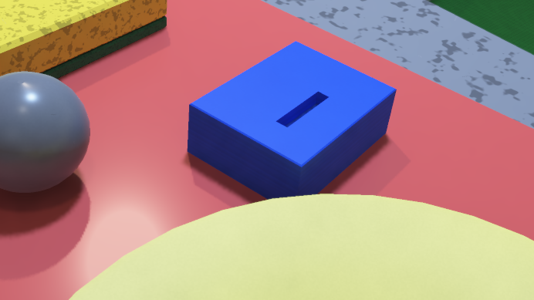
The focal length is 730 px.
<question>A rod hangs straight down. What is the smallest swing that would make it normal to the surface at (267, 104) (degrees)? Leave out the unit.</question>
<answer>0</answer>
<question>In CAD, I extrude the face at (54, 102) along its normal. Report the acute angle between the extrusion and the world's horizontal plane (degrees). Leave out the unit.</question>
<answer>54</answer>
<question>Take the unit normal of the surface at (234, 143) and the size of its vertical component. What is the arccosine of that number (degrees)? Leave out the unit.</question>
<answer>90</answer>
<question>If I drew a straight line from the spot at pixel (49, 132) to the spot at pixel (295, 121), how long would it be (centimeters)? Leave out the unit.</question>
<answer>9</answer>
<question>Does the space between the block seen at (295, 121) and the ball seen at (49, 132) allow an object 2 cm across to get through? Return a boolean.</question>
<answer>true</answer>
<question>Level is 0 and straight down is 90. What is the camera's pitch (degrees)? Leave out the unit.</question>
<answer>39</answer>
